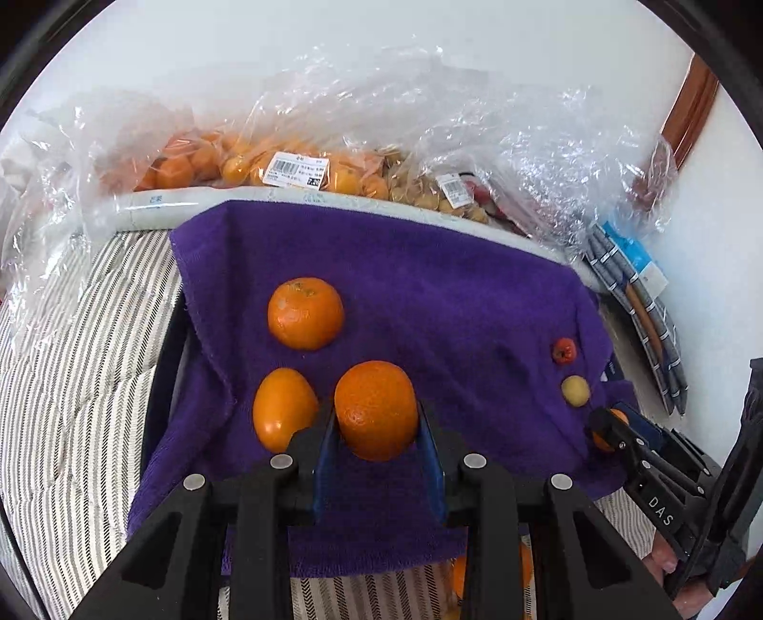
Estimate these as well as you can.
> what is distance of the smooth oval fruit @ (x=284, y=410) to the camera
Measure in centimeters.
11.6 centimeters.
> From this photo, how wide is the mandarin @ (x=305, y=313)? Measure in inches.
1.6 inches.
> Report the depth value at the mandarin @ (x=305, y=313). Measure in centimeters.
14.4 centimeters.
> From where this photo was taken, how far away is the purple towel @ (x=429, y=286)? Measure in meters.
0.214 meters.
